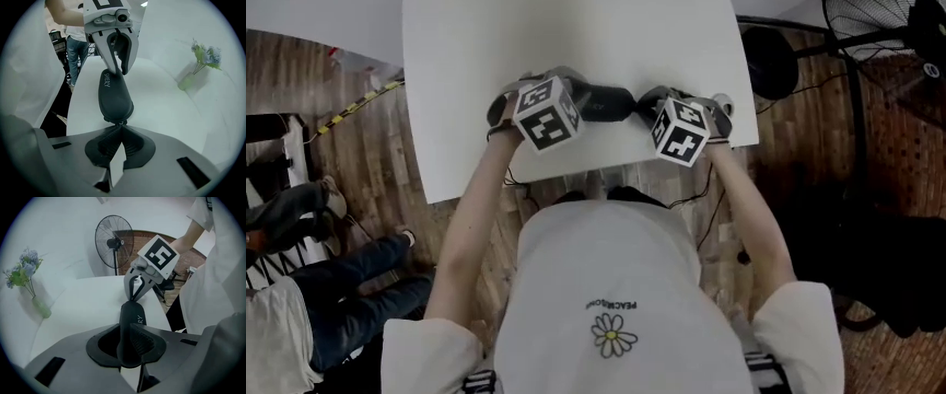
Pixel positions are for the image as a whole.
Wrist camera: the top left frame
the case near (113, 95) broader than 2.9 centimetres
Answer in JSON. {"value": true}
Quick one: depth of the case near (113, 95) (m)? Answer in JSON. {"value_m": 0.118}
